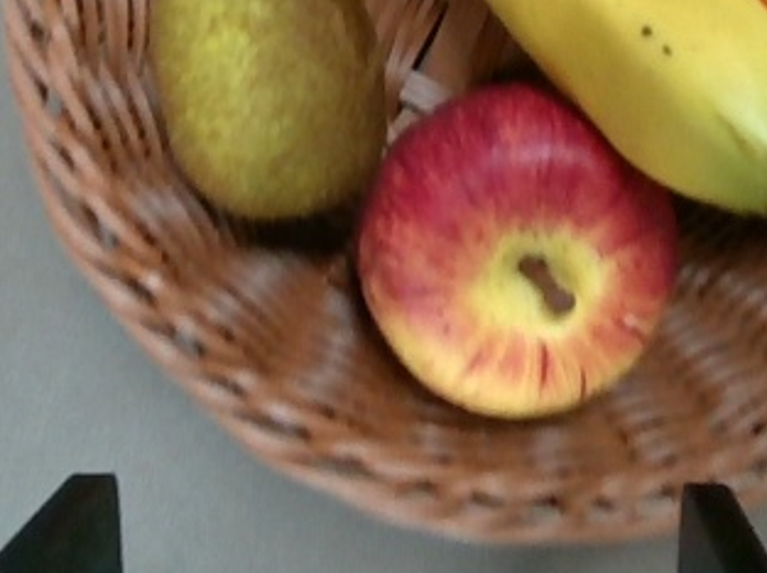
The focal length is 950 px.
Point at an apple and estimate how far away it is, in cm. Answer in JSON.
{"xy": [515, 248], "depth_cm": 19.4}
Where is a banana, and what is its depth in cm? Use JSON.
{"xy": [630, 15], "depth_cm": 17.7}
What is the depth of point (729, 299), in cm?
24.8
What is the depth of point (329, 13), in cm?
20.1
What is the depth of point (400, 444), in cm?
20.4
